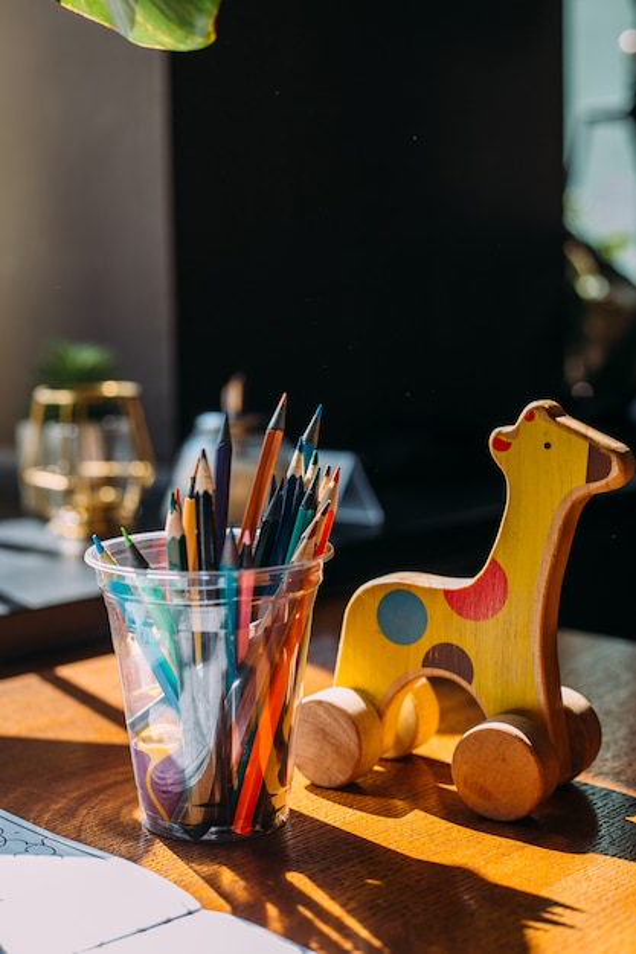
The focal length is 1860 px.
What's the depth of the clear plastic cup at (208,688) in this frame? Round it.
0.7 m
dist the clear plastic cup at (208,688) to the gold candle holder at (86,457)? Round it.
0.7 m
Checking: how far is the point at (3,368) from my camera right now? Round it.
1.8 m
